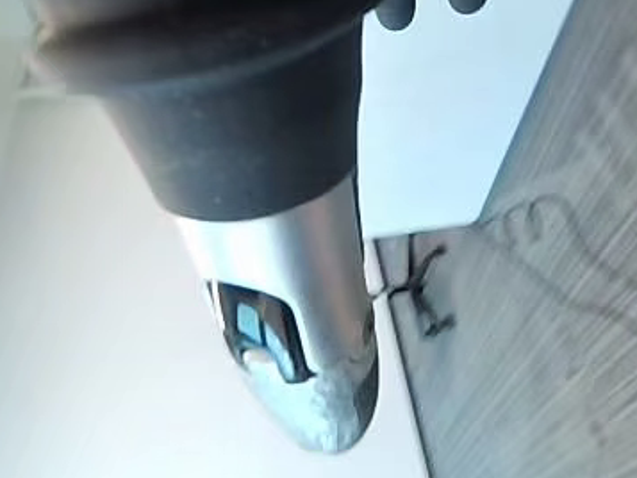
Determine whether pixel 175,93 or pixel 634,56 is closer to the camera. Tell me briefly. Going with pixel 175,93.
Determine whether pixel 165,27 or pixel 600,106 is closer to the camera. Tell me briefly. Pixel 165,27, by the look of it.
I need to know: is pixel 56,477 over 40 inches from the camera? Reply YES or NO. YES
Find the depth of pixel 84,31. Tell me briefly. Looks like 2.9 inches.
What's the distance to pixel 179,66 from the camera position? Tell me briefly. Maybe 2.8 inches.
